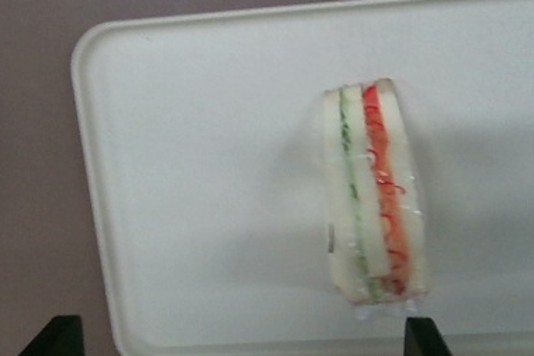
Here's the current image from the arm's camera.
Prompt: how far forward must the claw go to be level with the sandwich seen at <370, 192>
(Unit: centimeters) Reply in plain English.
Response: Depth-wise, along the approach, the sandwich seen at <370, 192> lies in front of the fingers by 16.0 cm.

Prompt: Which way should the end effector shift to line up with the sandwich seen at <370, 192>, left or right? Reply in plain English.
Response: In this image, the sandwich seen at <370, 192> sits on the gripper's right.

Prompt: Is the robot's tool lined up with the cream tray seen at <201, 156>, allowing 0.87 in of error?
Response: No

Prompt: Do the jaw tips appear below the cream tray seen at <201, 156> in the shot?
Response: Yes.

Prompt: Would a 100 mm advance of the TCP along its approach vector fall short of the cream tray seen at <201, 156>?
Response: Yes

